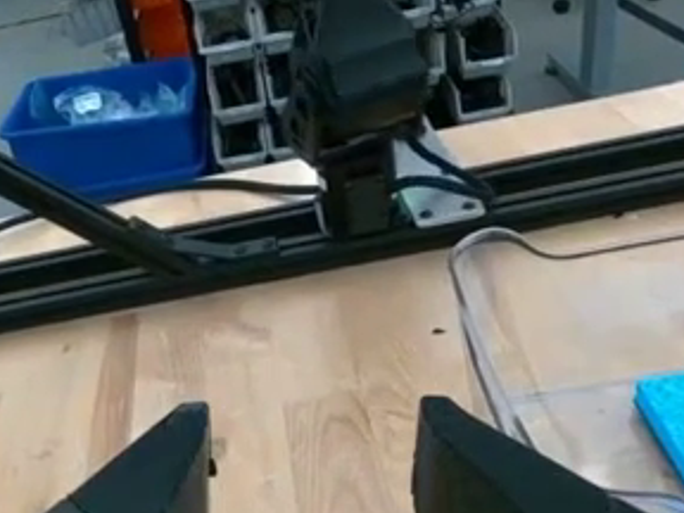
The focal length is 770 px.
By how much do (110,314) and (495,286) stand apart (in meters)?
0.273

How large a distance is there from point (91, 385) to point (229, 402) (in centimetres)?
9.9

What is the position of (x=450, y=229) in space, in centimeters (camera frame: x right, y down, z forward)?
(7.4, -1.9, 56.8)

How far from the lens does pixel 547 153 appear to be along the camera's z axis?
2.070 ft

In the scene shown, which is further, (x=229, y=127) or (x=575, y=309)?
(x=229, y=127)

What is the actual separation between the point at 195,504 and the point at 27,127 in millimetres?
2287

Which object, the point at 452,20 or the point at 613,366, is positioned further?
the point at 452,20

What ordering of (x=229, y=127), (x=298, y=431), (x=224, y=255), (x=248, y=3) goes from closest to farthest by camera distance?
1. (x=298, y=431)
2. (x=224, y=255)
3. (x=248, y=3)
4. (x=229, y=127)

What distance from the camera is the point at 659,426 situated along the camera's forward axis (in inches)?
15.86

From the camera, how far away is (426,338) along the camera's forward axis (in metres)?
0.493

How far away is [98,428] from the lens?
17.77 inches

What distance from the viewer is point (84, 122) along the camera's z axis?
6.630 ft

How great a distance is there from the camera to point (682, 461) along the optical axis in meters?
0.382

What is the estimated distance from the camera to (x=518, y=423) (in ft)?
1.400

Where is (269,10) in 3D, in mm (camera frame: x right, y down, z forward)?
(-203, -660, 2098)

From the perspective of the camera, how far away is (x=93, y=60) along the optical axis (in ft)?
9.679

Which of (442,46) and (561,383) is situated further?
(442,46)

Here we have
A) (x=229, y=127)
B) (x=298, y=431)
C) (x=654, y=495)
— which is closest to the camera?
(x=654, y=495)

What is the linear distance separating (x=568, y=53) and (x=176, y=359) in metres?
2.750

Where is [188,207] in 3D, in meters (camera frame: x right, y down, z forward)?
(-0.135, -0.042, 0.663)

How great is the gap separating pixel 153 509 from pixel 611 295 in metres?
0.480

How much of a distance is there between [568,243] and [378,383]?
18.7 cm

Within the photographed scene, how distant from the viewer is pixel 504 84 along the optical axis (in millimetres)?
2289
